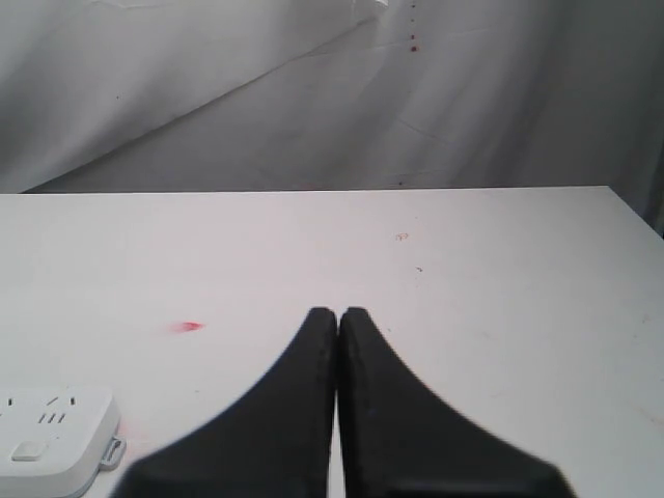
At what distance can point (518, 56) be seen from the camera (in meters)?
0.87

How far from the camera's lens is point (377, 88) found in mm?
895

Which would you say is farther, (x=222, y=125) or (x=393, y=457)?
(x=222, y=125)

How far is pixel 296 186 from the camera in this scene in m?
0.99

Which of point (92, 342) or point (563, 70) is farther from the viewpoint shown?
point (563, 70)

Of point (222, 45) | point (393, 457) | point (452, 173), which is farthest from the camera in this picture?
point (452, 173)

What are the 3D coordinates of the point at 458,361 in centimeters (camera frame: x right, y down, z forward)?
(9.8, 10.4, 39.5)

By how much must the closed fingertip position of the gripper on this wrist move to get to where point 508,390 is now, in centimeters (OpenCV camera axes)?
(12.6, 8.4, 24.8)

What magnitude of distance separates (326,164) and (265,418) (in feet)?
3.00

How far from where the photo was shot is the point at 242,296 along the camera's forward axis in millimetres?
477

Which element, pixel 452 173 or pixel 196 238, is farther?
pixel 452 173

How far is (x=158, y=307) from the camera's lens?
18.38 inches

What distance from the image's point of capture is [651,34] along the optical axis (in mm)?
844

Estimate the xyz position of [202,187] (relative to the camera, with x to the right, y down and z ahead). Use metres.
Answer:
(-0.249, -0.076, 0.997)

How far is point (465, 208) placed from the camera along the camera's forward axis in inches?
24.31

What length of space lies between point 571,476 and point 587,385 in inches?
3.25

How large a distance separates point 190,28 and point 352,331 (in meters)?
0.85

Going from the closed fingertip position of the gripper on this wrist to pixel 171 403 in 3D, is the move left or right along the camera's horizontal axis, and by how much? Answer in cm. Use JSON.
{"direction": "left", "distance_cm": 11.5}

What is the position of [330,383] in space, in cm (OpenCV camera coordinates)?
(0.0, 2.7, 8.8)

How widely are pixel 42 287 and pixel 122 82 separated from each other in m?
0.50

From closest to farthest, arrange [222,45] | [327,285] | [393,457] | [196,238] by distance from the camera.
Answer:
[393,457] → [327,285] → [196,238] → [222,45]

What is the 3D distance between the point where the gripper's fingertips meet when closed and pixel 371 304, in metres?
0.34

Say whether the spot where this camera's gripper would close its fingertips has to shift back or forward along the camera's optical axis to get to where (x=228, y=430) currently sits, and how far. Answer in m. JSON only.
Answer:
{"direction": "back", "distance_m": 0.054}

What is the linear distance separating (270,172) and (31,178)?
0.45 metres

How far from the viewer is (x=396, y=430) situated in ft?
0.22

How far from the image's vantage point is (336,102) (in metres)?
0.91

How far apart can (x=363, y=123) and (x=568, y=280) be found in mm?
531
